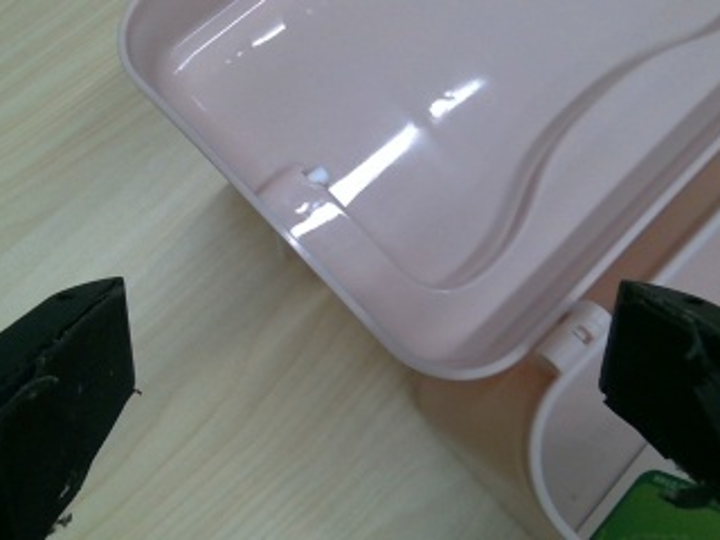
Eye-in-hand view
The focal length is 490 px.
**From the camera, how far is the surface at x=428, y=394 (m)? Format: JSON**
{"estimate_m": 0.228}

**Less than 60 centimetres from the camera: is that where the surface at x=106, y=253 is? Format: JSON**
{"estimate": true}

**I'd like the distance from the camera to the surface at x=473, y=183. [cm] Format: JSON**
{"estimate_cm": 16.4}

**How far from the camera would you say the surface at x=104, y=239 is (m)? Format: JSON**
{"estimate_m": 0.235}

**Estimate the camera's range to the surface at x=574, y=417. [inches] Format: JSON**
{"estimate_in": 10.2}

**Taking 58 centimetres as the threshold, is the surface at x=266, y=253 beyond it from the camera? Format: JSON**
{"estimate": false}

